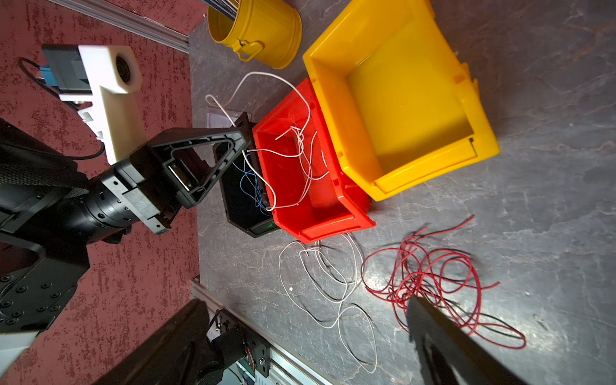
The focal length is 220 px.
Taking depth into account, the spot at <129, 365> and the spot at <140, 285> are 74 cm apart.
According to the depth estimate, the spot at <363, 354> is 32 cm from the camera.
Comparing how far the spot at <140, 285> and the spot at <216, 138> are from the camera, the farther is the spot at <140, 285>.
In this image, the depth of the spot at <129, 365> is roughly 6 cm.
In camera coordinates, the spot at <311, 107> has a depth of 25 cm.
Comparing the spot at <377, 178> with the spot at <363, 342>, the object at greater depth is the spot at <363, 342>.
